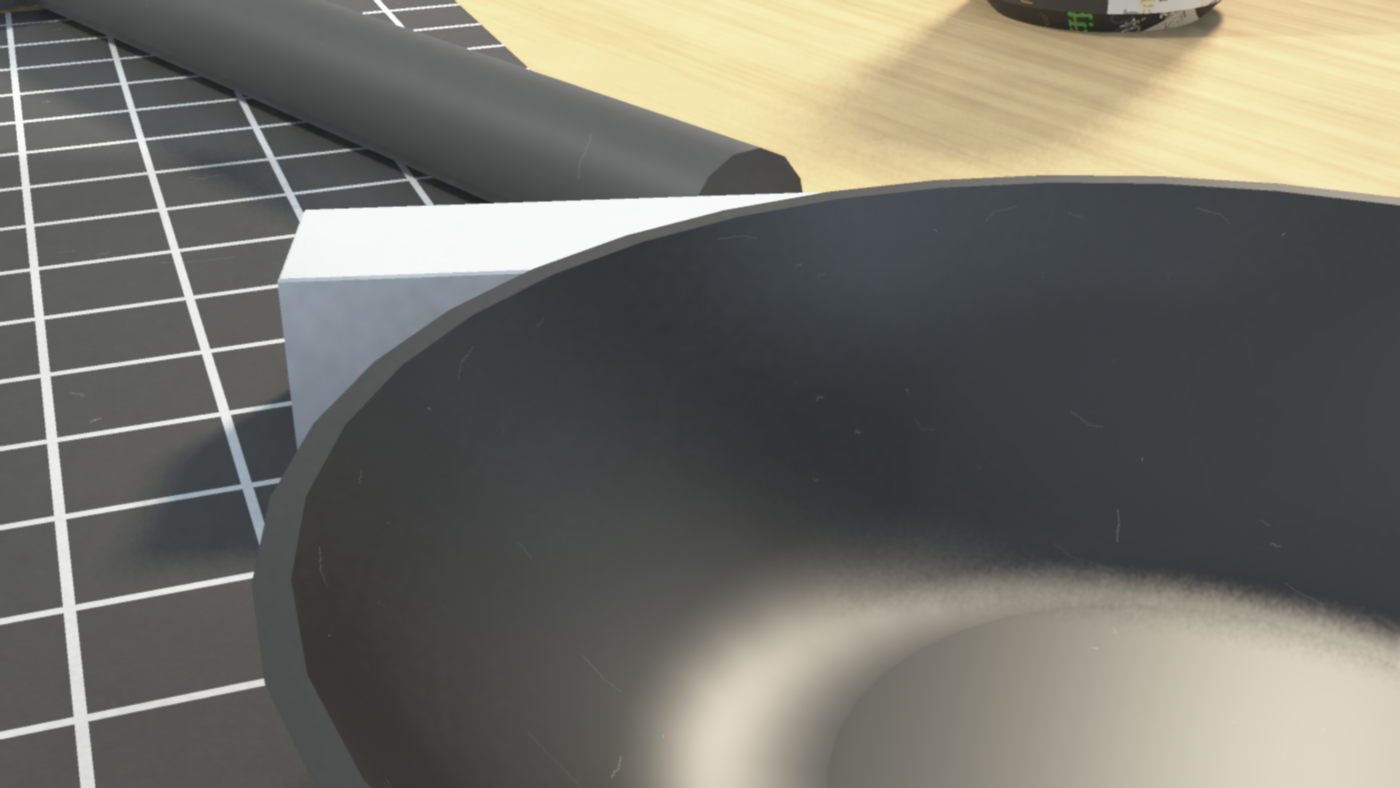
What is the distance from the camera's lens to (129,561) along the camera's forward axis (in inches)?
8.60

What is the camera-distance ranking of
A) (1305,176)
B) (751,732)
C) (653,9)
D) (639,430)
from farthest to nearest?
(653,9) > (1305,176) > (639,430) > (751,732)

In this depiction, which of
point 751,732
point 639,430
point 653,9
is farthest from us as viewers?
point 653,9

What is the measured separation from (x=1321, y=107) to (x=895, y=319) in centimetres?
20.8

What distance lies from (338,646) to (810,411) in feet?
0.27

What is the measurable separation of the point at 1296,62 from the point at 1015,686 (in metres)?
0.28

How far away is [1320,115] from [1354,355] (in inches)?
7.28

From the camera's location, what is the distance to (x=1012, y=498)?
0.21 m

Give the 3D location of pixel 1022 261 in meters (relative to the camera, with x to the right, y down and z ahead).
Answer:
(0.040, -0.016, 0.225)

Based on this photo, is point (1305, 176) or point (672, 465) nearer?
point (672, 465)

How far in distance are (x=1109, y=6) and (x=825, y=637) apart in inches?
11.35

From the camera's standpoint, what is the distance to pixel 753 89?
16.05 inches

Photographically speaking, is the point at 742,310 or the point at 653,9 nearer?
the point at 742,310

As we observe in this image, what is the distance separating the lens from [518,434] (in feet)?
0.62

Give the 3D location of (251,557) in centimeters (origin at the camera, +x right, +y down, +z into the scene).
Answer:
(-5.4, 2.0, 21.9)

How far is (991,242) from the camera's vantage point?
22.5 cm

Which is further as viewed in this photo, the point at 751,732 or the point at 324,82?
the point at 324,82

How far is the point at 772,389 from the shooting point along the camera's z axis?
21.2 centimetres

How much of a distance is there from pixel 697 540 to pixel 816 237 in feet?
0.14

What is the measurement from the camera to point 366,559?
0.16 m

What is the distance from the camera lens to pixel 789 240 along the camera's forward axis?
0.22 m

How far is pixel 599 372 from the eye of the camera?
0.658 feet

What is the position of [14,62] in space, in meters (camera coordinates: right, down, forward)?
(-0.162, -0.078, 0.430)
